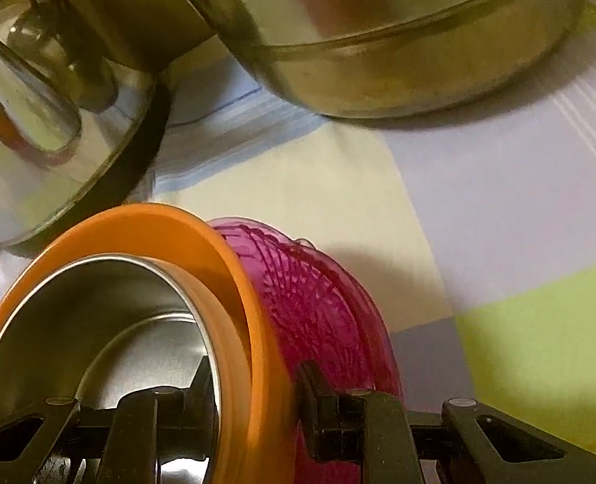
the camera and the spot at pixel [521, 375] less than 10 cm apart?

no

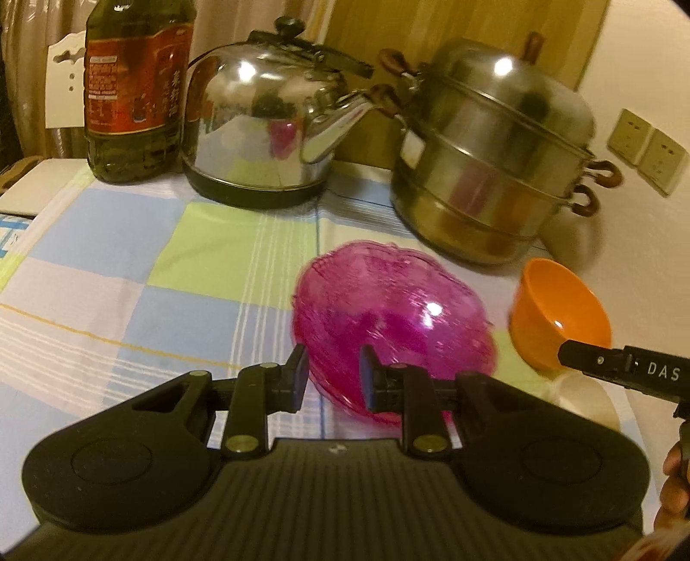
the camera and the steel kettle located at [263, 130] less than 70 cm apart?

yes

